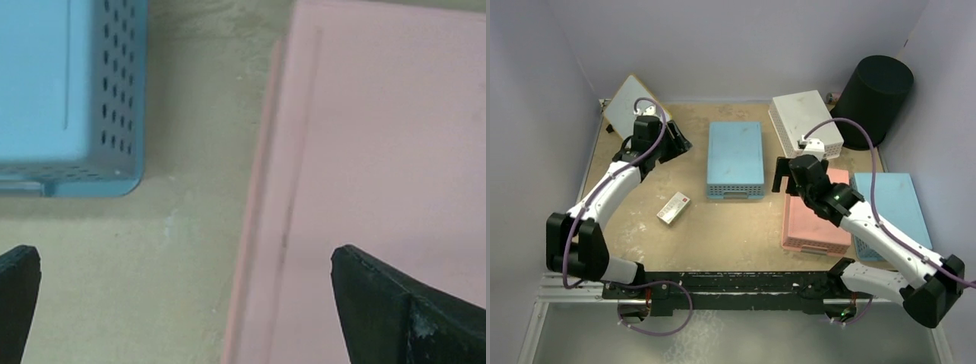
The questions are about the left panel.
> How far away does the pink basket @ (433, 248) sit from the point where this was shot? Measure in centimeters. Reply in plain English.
Along the camera's viewing axis, the pink basket @ (433, 248) is 23.6 cm out.
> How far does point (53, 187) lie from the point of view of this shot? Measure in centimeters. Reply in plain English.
The camera sees point (53, 187) at a depth of 32.6 cm.
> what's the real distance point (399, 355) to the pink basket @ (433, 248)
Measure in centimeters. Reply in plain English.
The direct distance between point (399, 355) and the pink basket @ (433, 248) works out to 14.2 cm.
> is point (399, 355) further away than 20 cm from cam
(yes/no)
no
